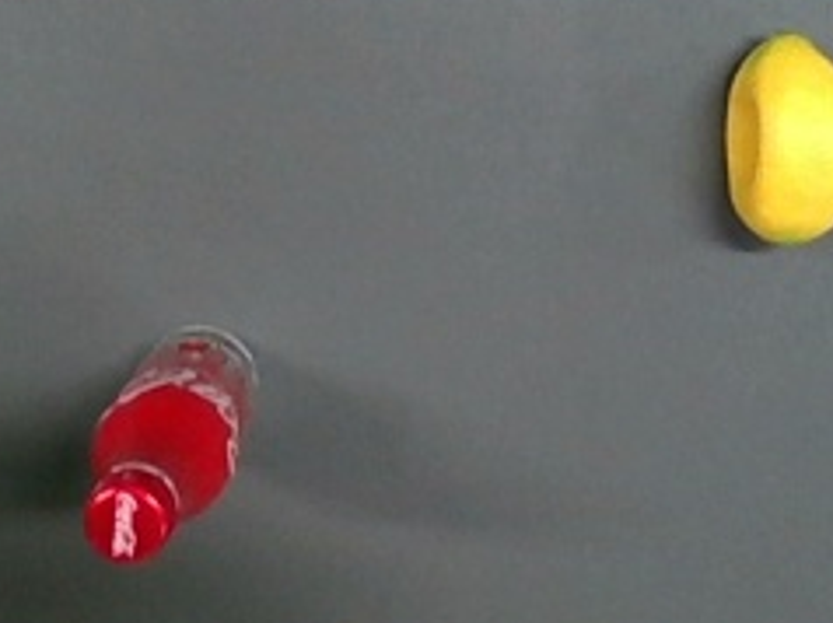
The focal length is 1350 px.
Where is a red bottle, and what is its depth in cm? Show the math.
Pixel: (169, 439)
Opposite edges: (114, 405), (223, 488)
Size in the image = √((223 − 114)² + (488 − 405)²) = 137 px
Actual size ≈ 5.0 cm
Distance = focal length × actual size ÷ size in the image = 1350 × 5.0 ÷ 137 = 49.3 cm
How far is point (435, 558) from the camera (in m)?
0.62
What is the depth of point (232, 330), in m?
0.61
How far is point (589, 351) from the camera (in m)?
0.61
